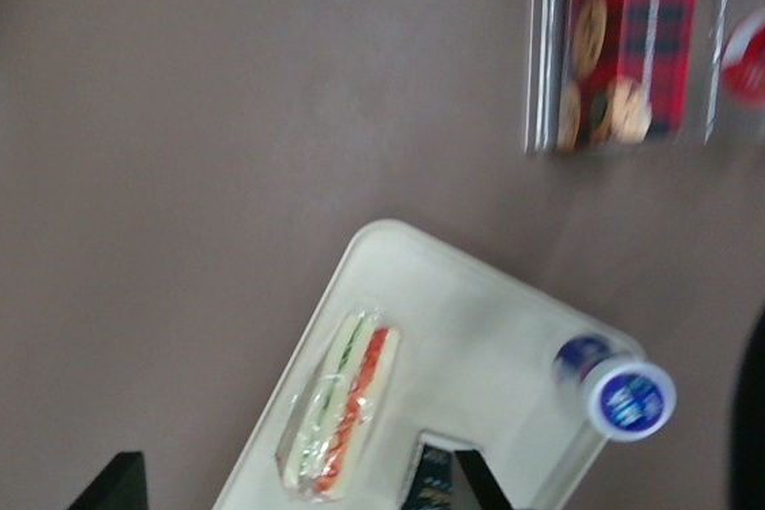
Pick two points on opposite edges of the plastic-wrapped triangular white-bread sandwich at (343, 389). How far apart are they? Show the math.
True size ≈ 15.3 cm
Edge pixels: (301, 495), (373, 315)
Size in the image = √((373 - 301)² + (495 - 315)²) = 194 px
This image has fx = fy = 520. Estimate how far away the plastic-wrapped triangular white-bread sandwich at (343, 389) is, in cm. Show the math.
Distance from the camera = focal length · true size / size in the image = 520 · 15.3 / 194 = 41.0 cm
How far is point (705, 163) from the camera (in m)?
0.399
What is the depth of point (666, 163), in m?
0.401
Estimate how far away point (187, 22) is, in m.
0.416
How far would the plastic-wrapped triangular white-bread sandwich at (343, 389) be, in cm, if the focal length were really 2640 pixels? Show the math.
Distance from the camera = focal length · true size / size in the image = 2640 · 15.3 / 194 = 208.2 cm
